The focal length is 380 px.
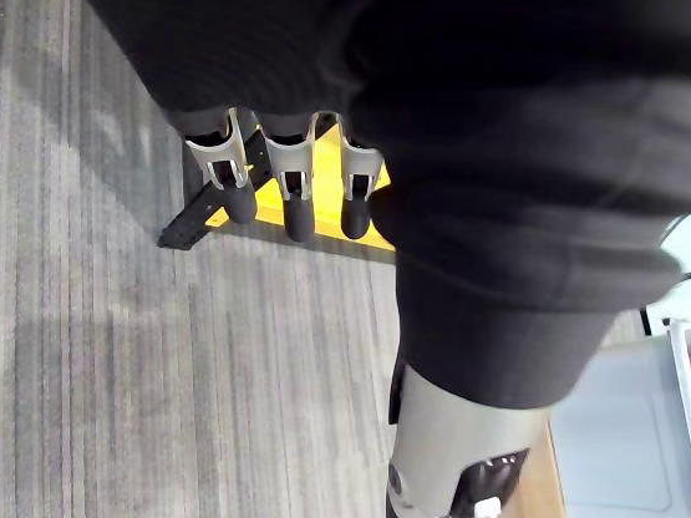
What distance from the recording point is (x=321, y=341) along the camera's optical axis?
781mm

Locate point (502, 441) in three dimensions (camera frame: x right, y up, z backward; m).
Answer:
(0.029, -0.034, -0.067)

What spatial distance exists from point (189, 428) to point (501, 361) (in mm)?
638

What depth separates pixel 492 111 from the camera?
4.4 centimetres

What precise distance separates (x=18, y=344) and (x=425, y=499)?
59.3 centimetres

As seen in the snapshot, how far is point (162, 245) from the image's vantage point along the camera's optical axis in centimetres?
62.9

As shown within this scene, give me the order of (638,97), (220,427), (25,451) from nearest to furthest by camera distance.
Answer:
(638,97) → (25,451) → (220,427)

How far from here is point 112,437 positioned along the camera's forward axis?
20.69 inches

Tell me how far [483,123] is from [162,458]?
0.657 m

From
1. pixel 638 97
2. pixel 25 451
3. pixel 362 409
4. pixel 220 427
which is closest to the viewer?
pixel 638 97

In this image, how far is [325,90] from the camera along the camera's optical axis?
0.205 feet

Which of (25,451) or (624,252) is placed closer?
(624,252)

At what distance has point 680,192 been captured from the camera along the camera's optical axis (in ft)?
0.144

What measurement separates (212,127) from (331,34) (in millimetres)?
59

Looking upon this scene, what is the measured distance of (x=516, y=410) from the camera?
6.4cm

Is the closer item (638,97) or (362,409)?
(638,97)

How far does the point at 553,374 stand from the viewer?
5.9 cm

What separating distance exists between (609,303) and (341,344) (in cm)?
78.3

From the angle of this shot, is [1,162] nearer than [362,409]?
Yes

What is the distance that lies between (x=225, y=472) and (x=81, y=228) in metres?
0.424

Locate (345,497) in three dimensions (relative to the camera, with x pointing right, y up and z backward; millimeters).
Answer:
(0, -472, -720)

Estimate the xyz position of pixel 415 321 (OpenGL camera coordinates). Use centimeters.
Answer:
(1.3, -1.1, -6.7)

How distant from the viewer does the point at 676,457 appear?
0.772 metres
